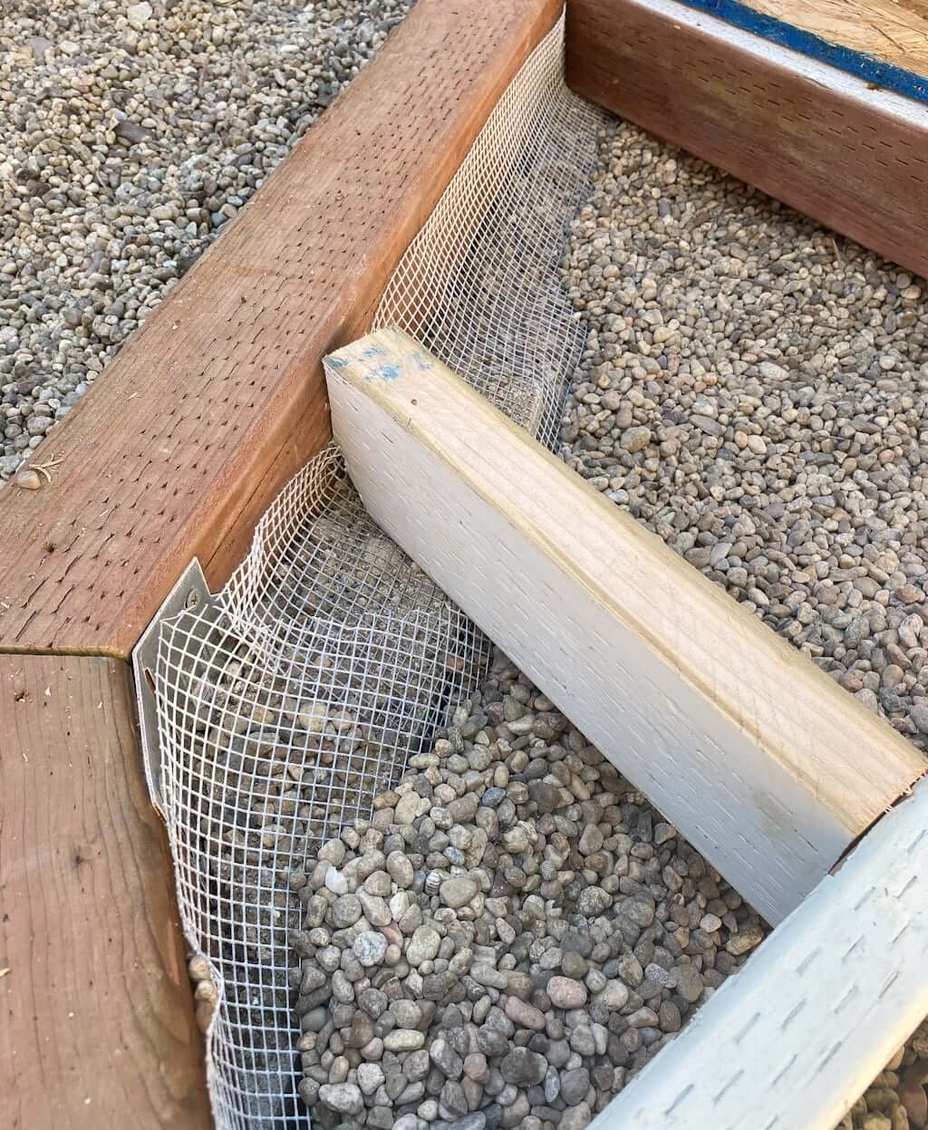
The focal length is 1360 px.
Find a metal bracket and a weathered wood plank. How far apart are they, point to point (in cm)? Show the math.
Metal bracket: pixel (149, 659), depth ≈ 86.8 cm
Weathered wood plank: pixel (616, 628), depth ≈ 84.7 cm
Gap across the image ≈ 29.6 cm
Depth gap = 86.8 − 84.7 = 2.1 cm
Straight-line distance = √(gap across the image² + depth gap²) = √(29.6² + 2.1²) = 29.7 cm
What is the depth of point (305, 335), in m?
1.024
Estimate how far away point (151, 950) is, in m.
0.773
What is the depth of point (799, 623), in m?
1.031
